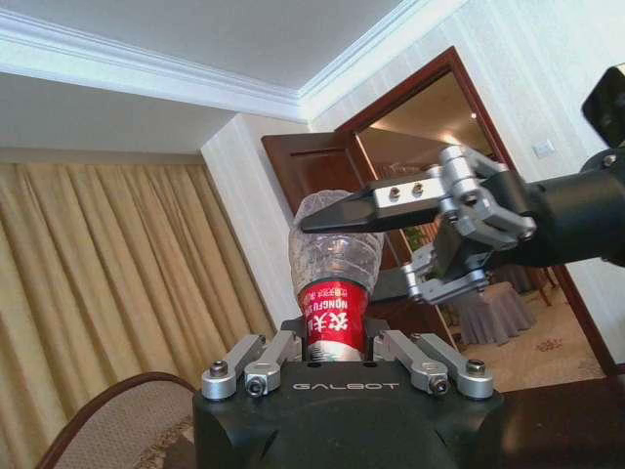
Can you see whether the surface at (x=392, y=25) or the surface at (x=589, y=37) is farther from the camera? Answer in a sentence.
That would be the surface at (x=392, y=25).
How far is the surface at (x=245, y=186) from where the picture was taken? (Unit: feet) Tell me briefly.
Looks like 7.8 ft.
Length of the straight line joining the surface at (x=138, y=215) and the surface at (x=392, y=25)? (Unit: feet) Tell me briefly.
About 6.6 ft.
How far into the scene is the surface at (x=45, y=430), counting from the camera? (Unit: feet) Tell me briefly.
Roughly 5.6 ft.
Need depth of the surface at (x=393, y=82) from the camera. (Unit: feet) Tell me briefly.
Around 8.1 ft.
